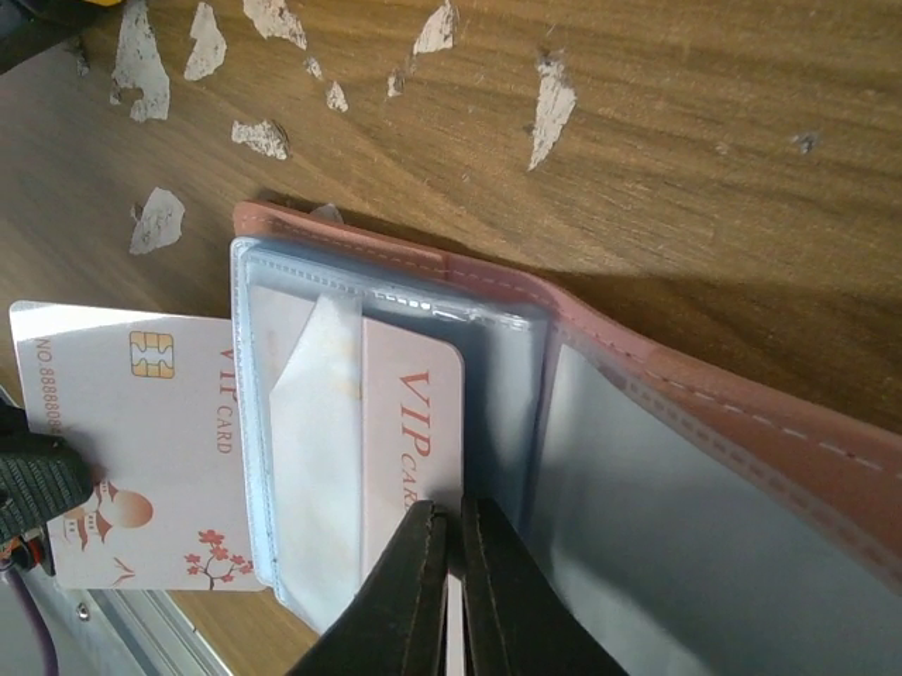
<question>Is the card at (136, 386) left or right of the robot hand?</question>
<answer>Left</answer>
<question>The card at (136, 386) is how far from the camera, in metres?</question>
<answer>0.123 meters</answer>
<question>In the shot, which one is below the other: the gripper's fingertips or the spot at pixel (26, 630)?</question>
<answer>The spot at pixel (26, 630)</answer>
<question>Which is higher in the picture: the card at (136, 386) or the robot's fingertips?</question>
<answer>The card at (136, 386)</answer>
